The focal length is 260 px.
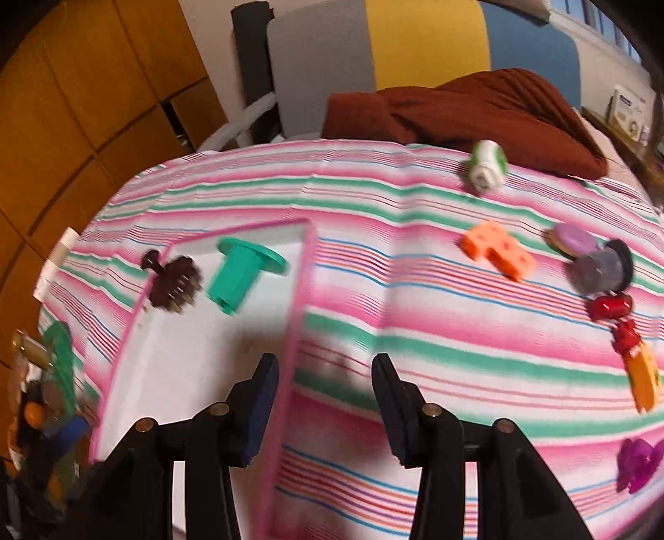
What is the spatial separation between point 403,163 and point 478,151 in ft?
0.352

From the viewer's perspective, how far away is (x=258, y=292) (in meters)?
0.230

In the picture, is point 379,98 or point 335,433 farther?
point 379,98

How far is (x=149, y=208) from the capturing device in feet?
1.353

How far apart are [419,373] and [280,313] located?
11.9 cm

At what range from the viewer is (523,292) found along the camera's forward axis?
0.603 ft

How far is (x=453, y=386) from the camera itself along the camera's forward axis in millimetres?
151

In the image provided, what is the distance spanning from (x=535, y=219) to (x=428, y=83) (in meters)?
0.679

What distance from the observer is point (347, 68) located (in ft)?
2.239

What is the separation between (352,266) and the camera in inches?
9.06

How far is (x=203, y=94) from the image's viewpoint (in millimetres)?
997

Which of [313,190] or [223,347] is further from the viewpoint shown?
[313,190]

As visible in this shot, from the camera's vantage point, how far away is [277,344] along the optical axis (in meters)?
0.194

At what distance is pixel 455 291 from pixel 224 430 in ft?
0.629

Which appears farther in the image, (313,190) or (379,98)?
(379,98)

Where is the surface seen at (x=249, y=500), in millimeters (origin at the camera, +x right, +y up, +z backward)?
(-56, -157, -120)

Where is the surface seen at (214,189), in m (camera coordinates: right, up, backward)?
(-0.191, 0.136, -0.384)

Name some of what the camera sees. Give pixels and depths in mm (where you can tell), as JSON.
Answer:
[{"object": "purple disc", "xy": [574, 240]}, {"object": "red-and-orange toy", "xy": [640, 367]}, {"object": "grey cylinder", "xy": [602, 268]}, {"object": "white-green roll", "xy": [487, 164], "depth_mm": 235}, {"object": "orange block", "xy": [498, 251], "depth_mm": 194}, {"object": "rust-brown blanket", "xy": [479, 113], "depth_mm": 310}]
